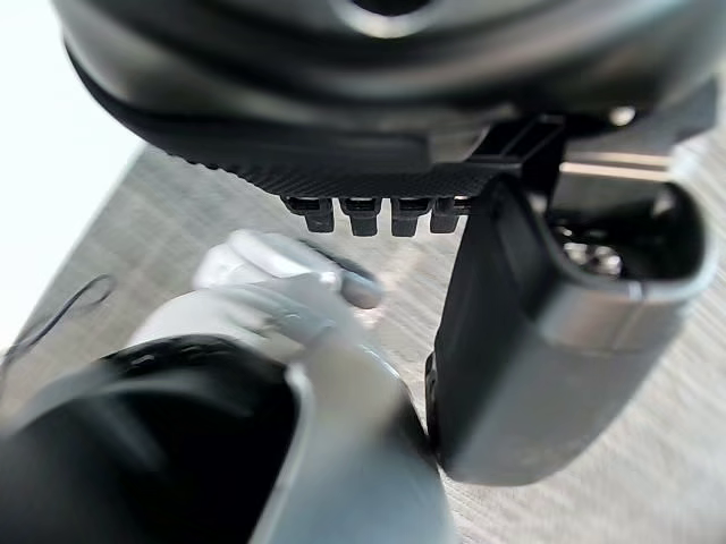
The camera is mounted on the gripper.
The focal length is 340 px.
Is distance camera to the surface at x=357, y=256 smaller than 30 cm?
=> no
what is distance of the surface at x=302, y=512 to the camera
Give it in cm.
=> 7.8 cm
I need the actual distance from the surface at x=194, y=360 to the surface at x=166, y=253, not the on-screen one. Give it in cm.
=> 61.0 cm
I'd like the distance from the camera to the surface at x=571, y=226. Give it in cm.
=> 5.4 cm
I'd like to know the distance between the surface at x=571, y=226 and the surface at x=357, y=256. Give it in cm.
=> 56.6 cm
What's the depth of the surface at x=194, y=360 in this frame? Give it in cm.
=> 10.0 cm
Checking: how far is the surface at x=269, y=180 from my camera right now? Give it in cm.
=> 7.6 cm
